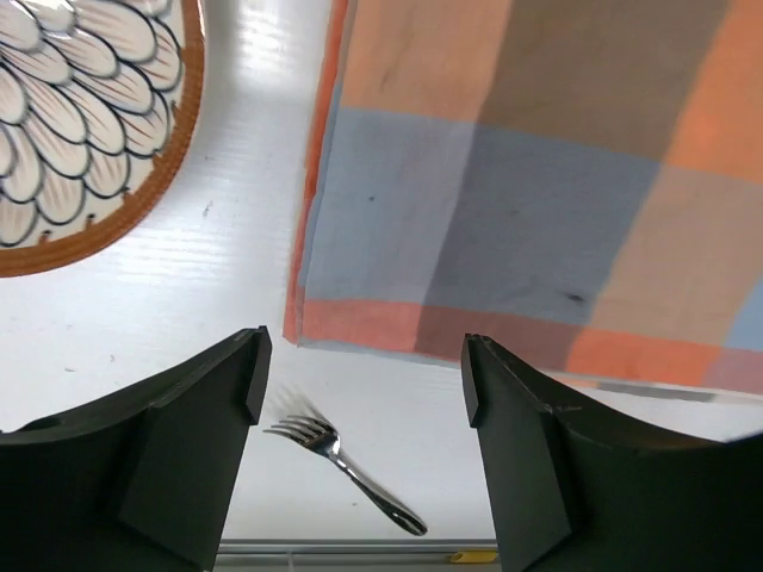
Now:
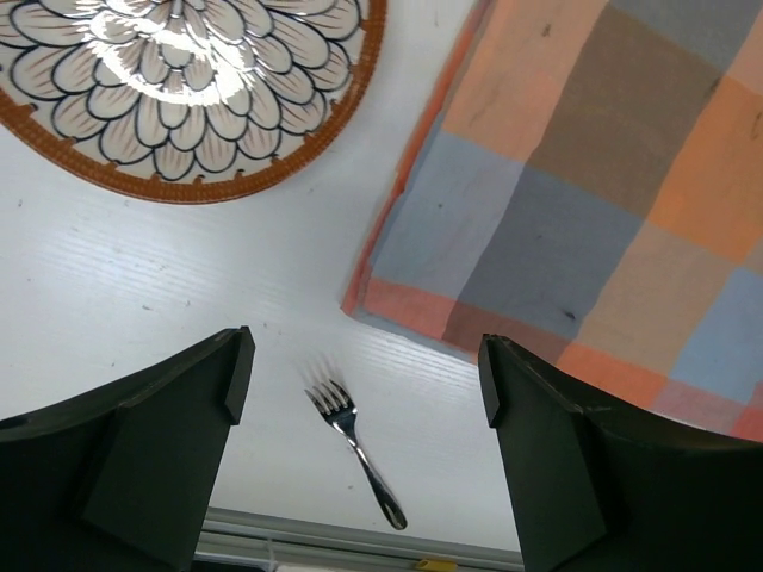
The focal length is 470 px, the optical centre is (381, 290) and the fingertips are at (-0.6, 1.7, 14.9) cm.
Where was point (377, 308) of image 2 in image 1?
[322, 332]
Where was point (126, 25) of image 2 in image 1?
out of view
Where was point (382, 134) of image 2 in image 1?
[275, 116]
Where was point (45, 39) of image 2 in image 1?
out of view
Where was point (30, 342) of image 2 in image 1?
out of view
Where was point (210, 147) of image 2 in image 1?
[53, 191]
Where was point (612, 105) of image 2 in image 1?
[587, 14]
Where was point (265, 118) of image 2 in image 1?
[107, 140]
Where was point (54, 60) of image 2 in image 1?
out of view
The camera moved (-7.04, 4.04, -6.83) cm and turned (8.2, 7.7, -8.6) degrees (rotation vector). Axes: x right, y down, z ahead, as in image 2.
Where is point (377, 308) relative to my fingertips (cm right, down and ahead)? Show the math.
Same point in image 1: (322, 332)
Lens distortion: small
Corrected for the turn = (322, 332) rotated by (-8.2, -7.7, 8.6) degrees = (243, 388)
Parallax in x = 243 - 377 = -134 px
Pixels from centre = 243 - 381 = -138 px
Depth = (focal length × move right - pixels from centre × move ahead) / parallax = (470 × (-7.04) - (-138) × (-6.83)) / (-134) = (-3308.8 - 942.54) / (-134) = -4251.34 / (-134) = 31.7 cm
Right of the camera = (x - centre x) × depth / focal length = (377 - 381) × 31.7 / 470 = -0.3 cm
Down from the camera = (y - centre y) × depth / focal length = (308 - 290) × 31.7 / 470 = 1.2 cm
Offset = (right, down, depth) - fingertips = (-0.3, 1.2, 31.7) - (-0.6, 1.7, 14.9) = (0.3, -0.5, 16.8) cm
Would the fingertips close on that exact spot? no
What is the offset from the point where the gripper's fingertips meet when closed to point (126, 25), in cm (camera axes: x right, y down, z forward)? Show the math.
Same point in image 1: out of view, so can't triangulate
Depth ≈ 23.6 cm
Right of the camera ≈ -13.0 cm
Down from the camera ≈ -13.5 cm
Offset = (right, down, depth) - fingertips = (-13.0, -13.5, 23.6) - (-0.6, 1.7, 14.9) = (-12.4, -15.2, 8.7) cm
Would the fingertips close on that exact spot? no
